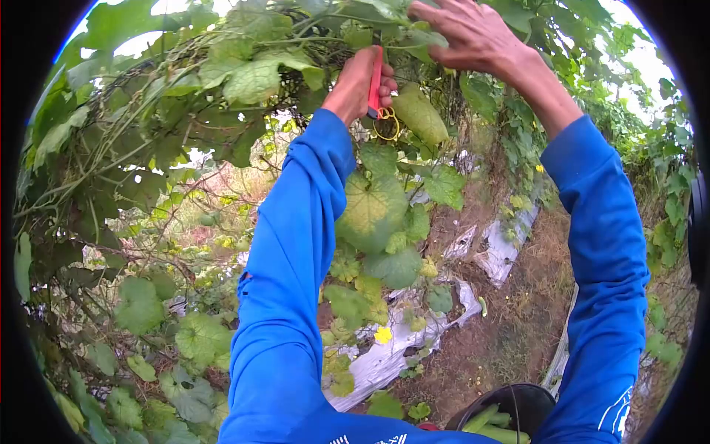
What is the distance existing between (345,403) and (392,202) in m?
1.233

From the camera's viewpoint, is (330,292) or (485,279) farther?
(485,279)

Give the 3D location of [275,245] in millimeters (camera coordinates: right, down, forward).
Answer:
(-84, 14, 214)

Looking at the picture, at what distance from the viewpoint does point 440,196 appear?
541mm

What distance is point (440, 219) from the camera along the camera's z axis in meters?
0.910

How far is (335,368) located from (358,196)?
973 millimetres

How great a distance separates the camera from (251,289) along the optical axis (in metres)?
0.203

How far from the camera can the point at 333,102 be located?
0.239 m

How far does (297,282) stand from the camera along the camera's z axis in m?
0.218

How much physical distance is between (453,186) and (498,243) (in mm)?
1820

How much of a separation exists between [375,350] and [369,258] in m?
1.042

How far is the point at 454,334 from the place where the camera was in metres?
1.459

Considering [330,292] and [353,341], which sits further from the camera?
[353,341]

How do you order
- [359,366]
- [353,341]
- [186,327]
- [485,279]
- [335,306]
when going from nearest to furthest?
[186,327] → [335,306] → [353,341] → [359,366] → [485,279]

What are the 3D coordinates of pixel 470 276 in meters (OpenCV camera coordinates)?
(0.983, 0.391, 1.819)

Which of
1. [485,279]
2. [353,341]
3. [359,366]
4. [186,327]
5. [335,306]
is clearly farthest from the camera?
[485,279]

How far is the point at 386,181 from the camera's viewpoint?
0.441 meters

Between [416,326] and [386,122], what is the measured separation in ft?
4.084

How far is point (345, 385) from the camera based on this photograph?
110.0cm

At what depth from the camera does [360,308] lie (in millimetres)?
495

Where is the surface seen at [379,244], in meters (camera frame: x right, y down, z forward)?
(0.040, 0.024, 0.451)

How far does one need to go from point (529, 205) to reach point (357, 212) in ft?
7.513
